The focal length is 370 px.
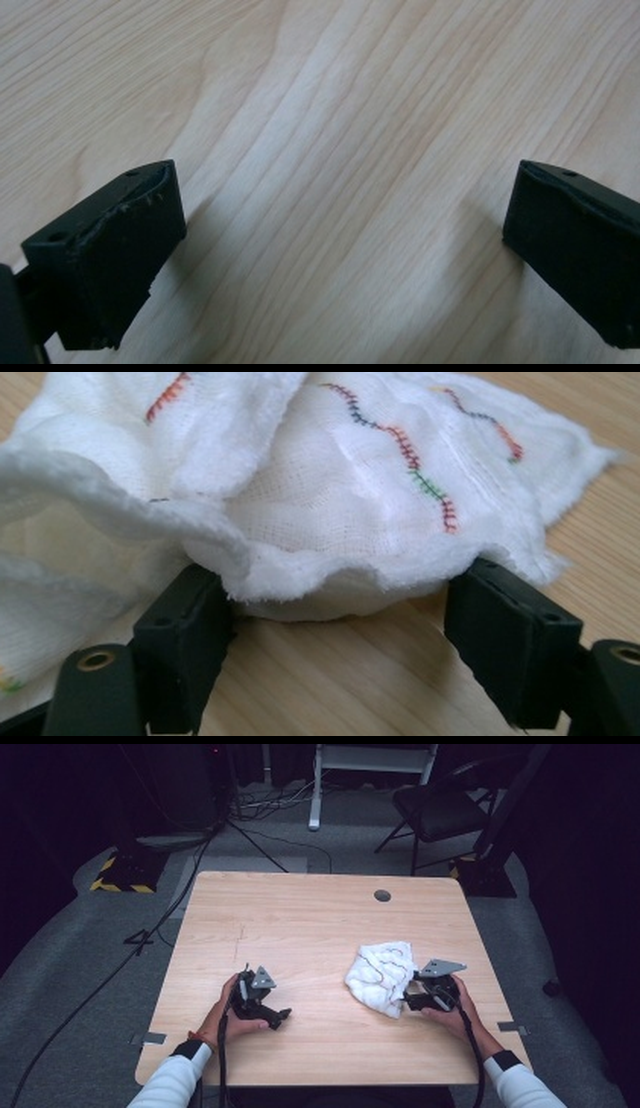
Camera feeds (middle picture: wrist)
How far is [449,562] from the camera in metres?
0.084

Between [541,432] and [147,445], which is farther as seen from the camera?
[541,432]

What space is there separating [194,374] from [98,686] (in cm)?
7.0

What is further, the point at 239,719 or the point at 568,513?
the point at 568,513

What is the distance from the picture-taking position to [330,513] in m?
0.091

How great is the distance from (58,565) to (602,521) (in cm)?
17.2

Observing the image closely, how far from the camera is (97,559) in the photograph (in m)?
0.083

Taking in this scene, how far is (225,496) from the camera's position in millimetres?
79

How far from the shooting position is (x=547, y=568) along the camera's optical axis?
0.104 meters

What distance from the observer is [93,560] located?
0.083m

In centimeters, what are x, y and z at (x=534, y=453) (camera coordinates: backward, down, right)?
(-13.2, -3.6, 7.6)

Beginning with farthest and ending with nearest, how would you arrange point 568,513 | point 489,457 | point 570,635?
point 568,513 → point 489,457 → point 570,635

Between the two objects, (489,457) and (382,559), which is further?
(489,457)

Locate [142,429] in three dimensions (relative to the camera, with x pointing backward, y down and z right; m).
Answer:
(-0.094, -0.033, -0.046)

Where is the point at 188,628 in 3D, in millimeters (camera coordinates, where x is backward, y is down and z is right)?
(-63, 13, -23)

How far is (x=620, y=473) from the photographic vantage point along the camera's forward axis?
14.9cm

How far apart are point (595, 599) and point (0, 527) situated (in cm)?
16.2

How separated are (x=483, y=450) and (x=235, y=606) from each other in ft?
0.280

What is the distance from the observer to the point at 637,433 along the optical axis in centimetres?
16.3

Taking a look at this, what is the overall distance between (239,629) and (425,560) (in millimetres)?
54

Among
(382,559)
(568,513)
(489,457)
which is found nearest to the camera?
(382,559)

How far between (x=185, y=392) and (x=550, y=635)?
0.090 m

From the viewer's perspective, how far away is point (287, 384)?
0.304 ft
